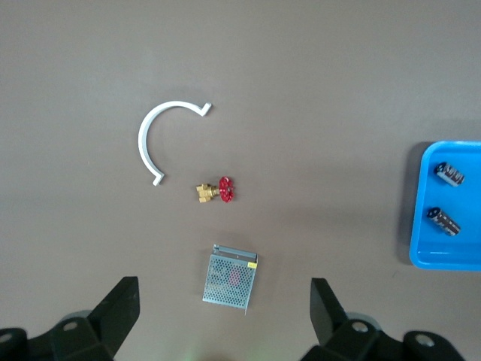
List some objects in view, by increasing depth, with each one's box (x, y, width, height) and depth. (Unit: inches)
black cylindrical capacitor: [434, 162, 30, 25], 21.8 in
brass valve: [196, 177, 38, 26], 22.6 in
black cylindrical capacitor: [427, 207, 34, 29], 22.9 in
metal power supply: [203, 244, 55, 68], 24.2 in
blue plastic tray: [410, 141, 71, 130], 24.3 in

